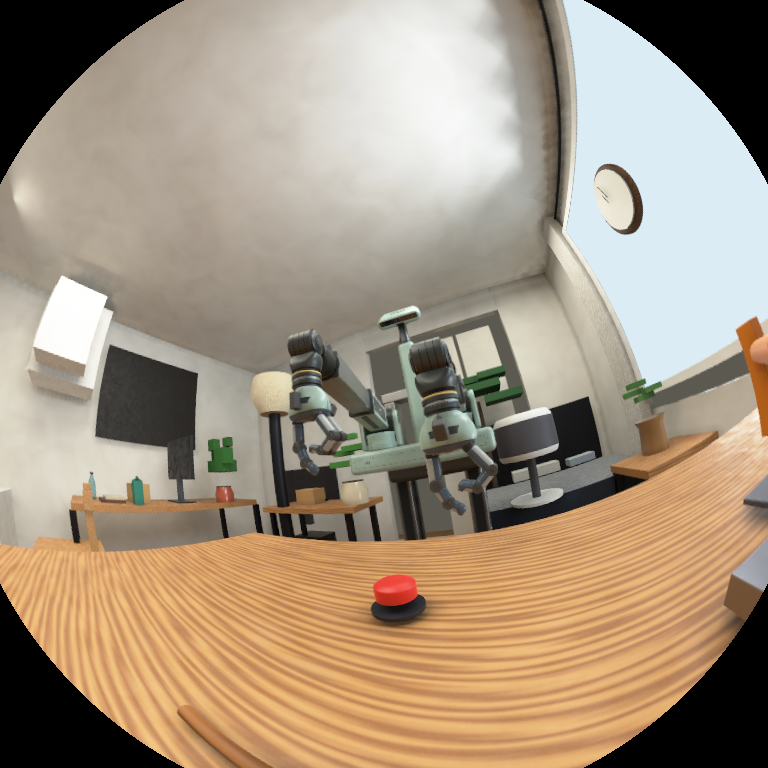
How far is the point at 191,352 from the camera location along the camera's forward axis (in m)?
2.828

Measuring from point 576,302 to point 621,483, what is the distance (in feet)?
5.809

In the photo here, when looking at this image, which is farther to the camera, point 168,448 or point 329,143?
point 168,448

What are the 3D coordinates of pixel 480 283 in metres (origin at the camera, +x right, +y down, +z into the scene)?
(1.080, -1.125, 2.637)

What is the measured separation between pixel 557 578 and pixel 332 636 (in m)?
0.273

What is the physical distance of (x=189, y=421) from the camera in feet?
8.364

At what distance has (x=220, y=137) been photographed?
78.2 centimetres

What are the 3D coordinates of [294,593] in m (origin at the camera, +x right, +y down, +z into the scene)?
(-0.140, 0.329, 0.300)

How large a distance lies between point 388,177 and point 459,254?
1.075 metres

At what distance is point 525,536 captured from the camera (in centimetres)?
38.3

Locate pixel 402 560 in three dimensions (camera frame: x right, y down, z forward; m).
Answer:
(0.036, 0.339, 0.422)

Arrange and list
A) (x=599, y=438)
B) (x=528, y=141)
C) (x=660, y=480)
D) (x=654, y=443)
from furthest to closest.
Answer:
(x=599, y=438), (x=528, y=141), (x=654, y=443), (x=660, y=480)

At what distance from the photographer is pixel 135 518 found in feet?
5.044

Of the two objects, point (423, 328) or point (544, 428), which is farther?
point (423, 328)

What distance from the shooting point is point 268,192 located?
4.185 feet

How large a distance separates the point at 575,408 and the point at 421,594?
2472 millimetres

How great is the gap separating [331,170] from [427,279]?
1501mm

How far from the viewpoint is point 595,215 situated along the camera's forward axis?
101.6 cm

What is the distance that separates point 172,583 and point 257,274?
2.302 metres

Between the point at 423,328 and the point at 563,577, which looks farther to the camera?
the point at 423,328

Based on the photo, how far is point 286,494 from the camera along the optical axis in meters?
1.763

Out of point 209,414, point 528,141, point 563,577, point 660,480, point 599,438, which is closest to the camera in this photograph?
point 563,577

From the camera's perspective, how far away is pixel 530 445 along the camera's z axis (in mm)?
1080
